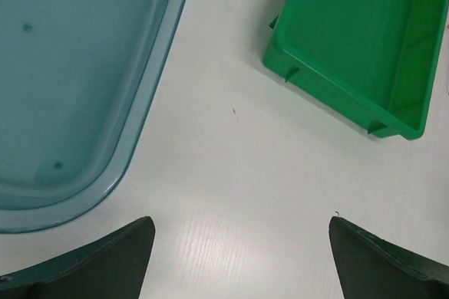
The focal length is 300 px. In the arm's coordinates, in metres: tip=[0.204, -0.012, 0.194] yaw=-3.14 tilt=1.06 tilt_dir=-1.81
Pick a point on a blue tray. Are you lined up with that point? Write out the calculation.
Blue tray: at (80, 63)
Spot straight below the gripper: (164, 227)
Error right in the image ~ -0.089 m
Error up in the image ~ 0.167 m
Image right, in the arm's axes = (cos(yaw), sin(yaw)) = (cos(-3.14), sin(-3.14)) = (-1.000, -0.002)
Image up, in the arm's axes = (-sin(yaw), cos(yaw)) = (0.002, -1.000)
Move = error right * image right + error up * image up = -0.089 * (-1.000, -0.002) + 0.167 * (0.002, -1.000) = (0.089, -0.167) m
New position = tip + move = (0.204, -0.012) + (0.089, -0.167) = (0.293, -0.179) m
Distance to move = sqrt(0.089**2 + (-0.167)**2) = 0.189 m
Lined up (within 0.02 m)? 0.189 >= 0.02, so no
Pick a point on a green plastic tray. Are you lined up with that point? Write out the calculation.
Green plastic tray: at (361, 55)
Spot straight below the gripper: (164, 227)
Error right in the image ~ 0.288 m
Error up in the image ~ 0.263 m
Image right, in the arm's axes = (cos(yaw), sin(yaw)) = (cos(-3.14), sin(-3.14)) = (-1.000, -0.002)
Image up, in the arm's axes = (-sin(yaw), cos(yaw)) = (0.002, -1.000)
Move = error right * image right + error up * image up = 0.288 * (-1.000, -0.002) + 0.263 * (0.002, -1.000) = (-0.287, -0.264) m
New position = tip + move = (0.204, -0.012) + (-0.287, -0.264) = (-0.083, -0.276) m
Distance to move = sqrt((-0.287)**2 + (-0.264)**2) = 0.390 m
Lined up (within 0.02 m)? 0.390 >= 0.02, so no
